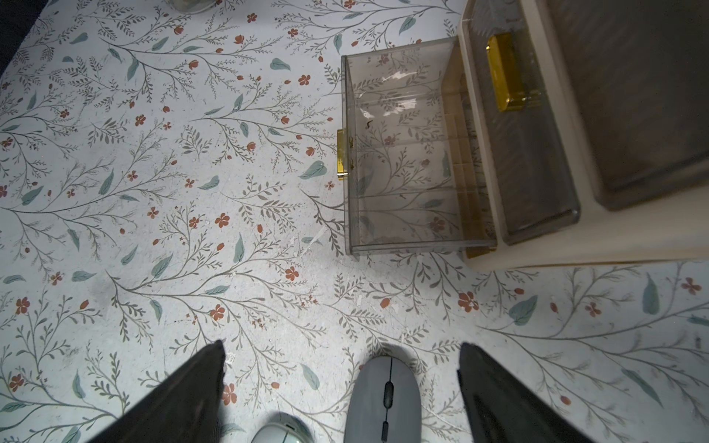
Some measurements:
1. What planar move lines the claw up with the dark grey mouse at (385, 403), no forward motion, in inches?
right: 1.3, down: 5.2
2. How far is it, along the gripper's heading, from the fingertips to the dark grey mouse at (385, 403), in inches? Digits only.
2.3
